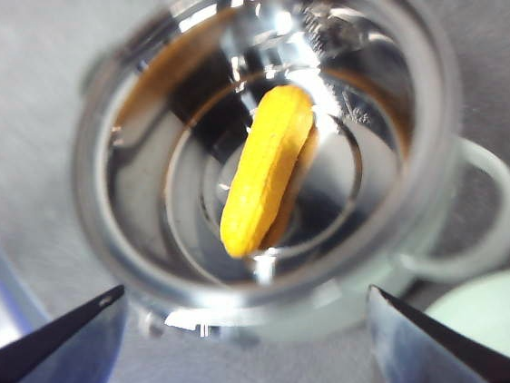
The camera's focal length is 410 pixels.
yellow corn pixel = column 267, row 167
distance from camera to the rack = Rack not found.
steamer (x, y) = column 87, row 182
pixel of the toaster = Not visible.
